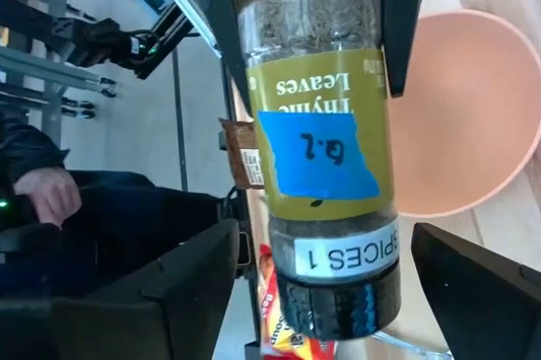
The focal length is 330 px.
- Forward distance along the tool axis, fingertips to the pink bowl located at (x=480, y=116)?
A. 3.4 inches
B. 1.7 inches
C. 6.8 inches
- C.
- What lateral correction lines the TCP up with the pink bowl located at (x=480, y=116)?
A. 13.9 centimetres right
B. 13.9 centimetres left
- A.
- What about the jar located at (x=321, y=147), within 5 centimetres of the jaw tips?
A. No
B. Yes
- B.
